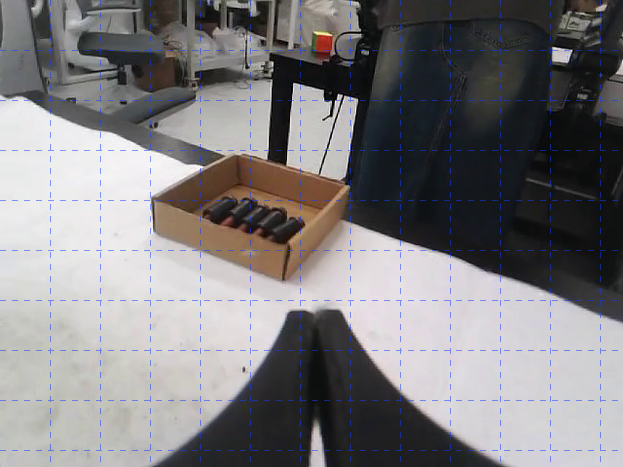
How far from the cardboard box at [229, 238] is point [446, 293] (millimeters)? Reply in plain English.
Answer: Taking depth into account, point [446, 293] and the cardboard box at [229, 238] are 212 mm apart.
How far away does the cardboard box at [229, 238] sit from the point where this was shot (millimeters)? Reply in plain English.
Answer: The picture puts the cardboard box at [229, 238] at a depth of 449 mm.
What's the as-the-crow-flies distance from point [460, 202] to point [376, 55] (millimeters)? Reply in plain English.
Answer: Taking depth into account, point [460, 202] and point [376, 55] are 478 mm apart.
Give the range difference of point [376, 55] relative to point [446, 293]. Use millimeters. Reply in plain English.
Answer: From the viewpoint, point [376, 55] is farther than point [446, 293] by approximately 825 mm.
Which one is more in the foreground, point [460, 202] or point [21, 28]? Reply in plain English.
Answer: From the camera's viewpoint, the closer of point [460, 202] and point [21, 28] is point [21, 28].
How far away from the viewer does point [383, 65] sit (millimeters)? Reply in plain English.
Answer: In camera coordinates, point [383, 65] has a depth of 1034 mm.
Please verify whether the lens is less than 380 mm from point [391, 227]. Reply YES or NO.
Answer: NO
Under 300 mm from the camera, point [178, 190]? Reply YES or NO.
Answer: NO
